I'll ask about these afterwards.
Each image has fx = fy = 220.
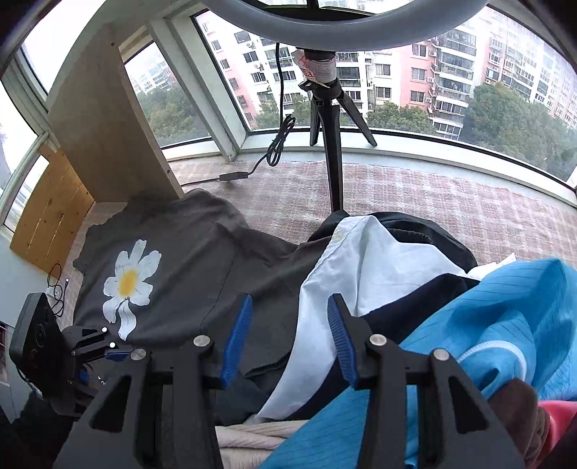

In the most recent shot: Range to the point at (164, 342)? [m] 0.286
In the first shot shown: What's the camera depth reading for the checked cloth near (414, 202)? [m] 0.308
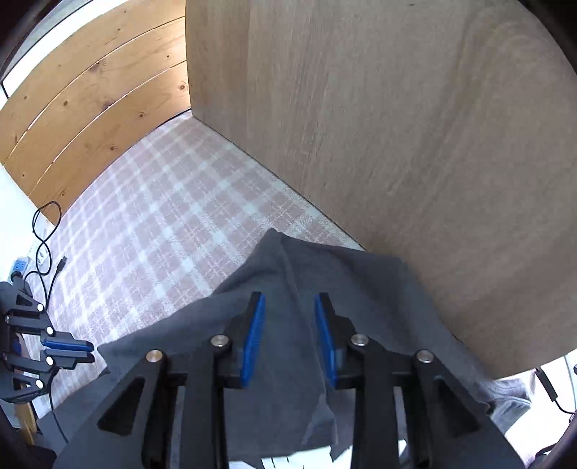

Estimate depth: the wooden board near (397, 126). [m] 0.108
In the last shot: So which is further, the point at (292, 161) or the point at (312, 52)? point at (292, 161)
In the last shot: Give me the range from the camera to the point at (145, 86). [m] 0.256
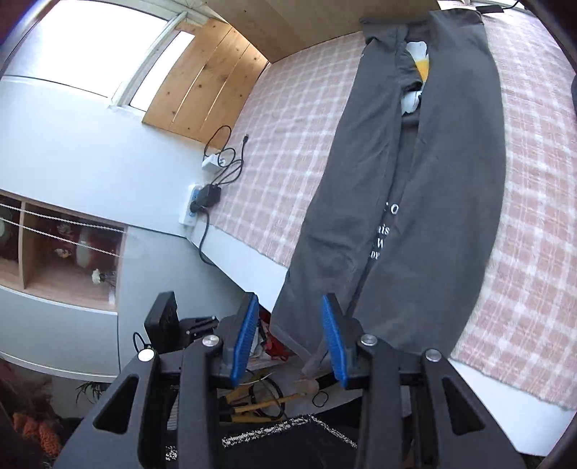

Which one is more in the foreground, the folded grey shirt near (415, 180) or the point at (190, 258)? folded grey shirt near (415, 180)
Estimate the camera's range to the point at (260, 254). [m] 0.398
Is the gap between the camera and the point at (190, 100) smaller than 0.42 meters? no
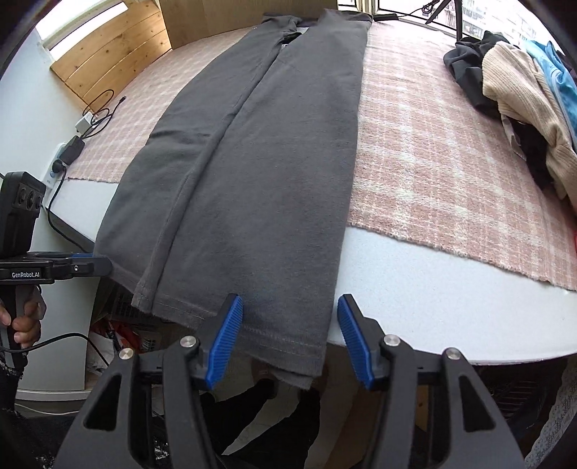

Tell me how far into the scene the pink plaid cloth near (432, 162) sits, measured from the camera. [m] 0.158
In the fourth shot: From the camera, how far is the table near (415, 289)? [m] 0.128
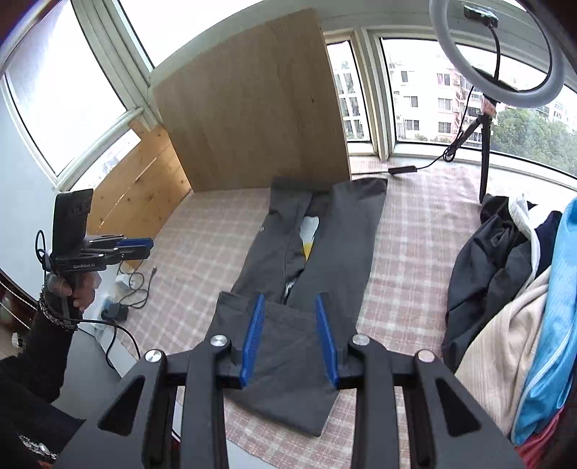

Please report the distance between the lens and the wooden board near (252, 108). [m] 0.476
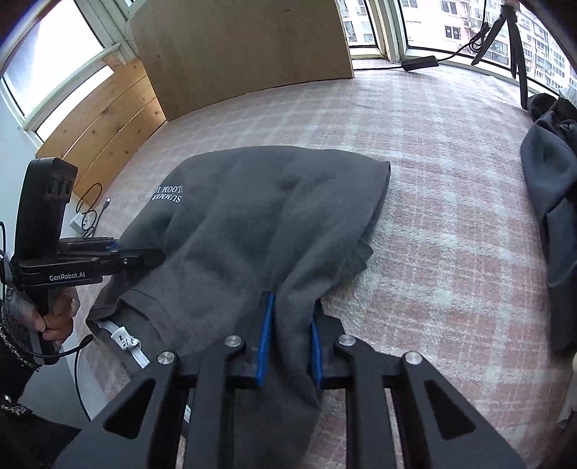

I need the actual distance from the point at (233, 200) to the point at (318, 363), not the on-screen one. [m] 0.130
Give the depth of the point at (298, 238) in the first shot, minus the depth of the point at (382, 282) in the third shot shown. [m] 0.099
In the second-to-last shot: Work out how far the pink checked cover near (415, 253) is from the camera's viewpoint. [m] 0.384
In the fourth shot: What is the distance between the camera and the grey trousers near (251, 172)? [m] 0.168
